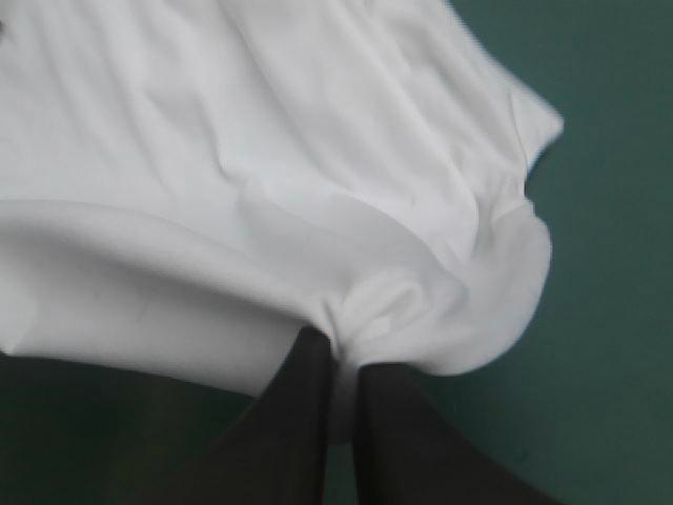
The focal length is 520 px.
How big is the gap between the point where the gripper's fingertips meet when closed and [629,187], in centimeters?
30.4

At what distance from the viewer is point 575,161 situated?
0.358 metres

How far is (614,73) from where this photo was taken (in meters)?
0.363

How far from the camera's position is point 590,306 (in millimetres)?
340

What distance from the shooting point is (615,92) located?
36.1cm

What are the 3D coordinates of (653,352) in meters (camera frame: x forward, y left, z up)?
(0.328, -0.199, -0.078)

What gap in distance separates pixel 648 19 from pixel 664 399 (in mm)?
254

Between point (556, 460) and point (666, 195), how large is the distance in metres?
0.185

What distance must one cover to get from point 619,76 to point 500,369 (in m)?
0.217

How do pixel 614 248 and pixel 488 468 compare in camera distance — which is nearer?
pixel 488 468

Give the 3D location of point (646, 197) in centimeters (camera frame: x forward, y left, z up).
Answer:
(34.6, -20.5, 2.0)

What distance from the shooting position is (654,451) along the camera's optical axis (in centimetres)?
31.7

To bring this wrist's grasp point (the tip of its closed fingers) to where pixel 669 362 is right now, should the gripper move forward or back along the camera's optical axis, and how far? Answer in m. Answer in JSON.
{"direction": "forward", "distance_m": 0.202}

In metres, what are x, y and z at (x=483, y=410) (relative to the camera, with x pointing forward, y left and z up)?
(0.339, -0.096, -0.118)

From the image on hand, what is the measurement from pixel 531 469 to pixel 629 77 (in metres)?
0.269

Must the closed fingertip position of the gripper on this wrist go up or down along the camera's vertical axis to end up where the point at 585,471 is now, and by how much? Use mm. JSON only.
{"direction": "down", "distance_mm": 117}

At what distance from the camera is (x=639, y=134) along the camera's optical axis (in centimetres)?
35.3

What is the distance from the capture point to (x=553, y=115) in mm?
364

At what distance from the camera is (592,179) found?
1.162ft

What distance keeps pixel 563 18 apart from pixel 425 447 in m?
0.384

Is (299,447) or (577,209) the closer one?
(299,447)

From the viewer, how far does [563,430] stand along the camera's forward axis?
32.8 centimetres

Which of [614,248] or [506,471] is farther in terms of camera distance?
[614,248]

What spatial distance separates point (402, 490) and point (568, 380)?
31.3 centimetres

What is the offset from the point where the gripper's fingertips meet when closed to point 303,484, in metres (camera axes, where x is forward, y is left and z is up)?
(-0.057, 0.005, 0.000)
